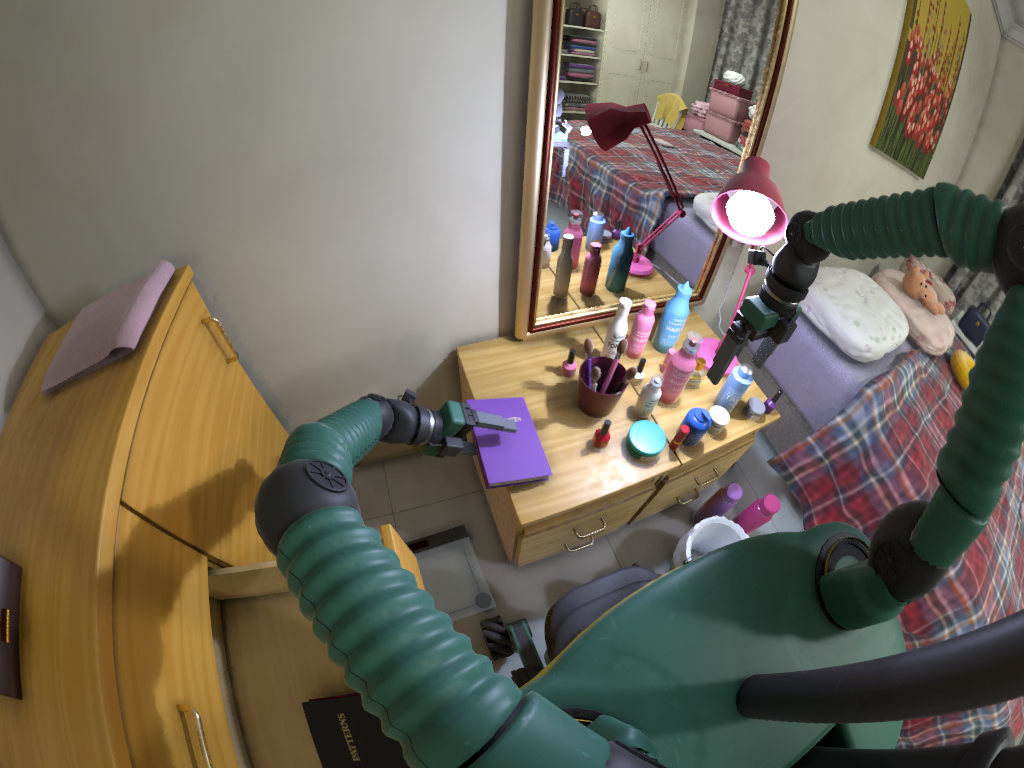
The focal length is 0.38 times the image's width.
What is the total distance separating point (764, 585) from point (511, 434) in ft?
1.77

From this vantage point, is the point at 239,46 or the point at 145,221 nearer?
the point at 239,46

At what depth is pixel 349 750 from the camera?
32.8 cm

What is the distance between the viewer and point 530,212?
70.0 centimetres

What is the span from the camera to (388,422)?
57.0cm

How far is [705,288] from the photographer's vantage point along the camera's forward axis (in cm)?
106.0

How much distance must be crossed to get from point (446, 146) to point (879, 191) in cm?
187.8

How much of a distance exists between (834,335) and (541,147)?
1.02 m

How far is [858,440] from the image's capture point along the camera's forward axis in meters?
0.82

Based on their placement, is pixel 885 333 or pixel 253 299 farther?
pixel 885 333

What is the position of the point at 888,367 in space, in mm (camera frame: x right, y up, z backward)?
(1323, 58, -896)

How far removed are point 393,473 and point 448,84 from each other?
1.11 meters

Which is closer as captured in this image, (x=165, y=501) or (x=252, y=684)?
(x=165, y=501)

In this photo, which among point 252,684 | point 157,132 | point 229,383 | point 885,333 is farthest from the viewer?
point 885,333

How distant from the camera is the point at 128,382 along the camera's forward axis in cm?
32.6

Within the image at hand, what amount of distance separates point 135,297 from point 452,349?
73.3 centimetres

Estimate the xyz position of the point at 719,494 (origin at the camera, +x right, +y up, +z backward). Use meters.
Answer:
(0.612, -0.326, -0.995)

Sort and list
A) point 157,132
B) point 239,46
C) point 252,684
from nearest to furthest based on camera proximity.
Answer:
point 239,46 → point 157,132 → point 252,684

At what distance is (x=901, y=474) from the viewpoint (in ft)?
2.16

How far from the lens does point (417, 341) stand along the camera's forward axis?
91.3cm

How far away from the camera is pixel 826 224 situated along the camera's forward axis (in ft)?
1.04

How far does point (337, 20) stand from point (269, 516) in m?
0.65

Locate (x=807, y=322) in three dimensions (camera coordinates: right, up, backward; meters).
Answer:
(0.975, 0.203, -1.003)
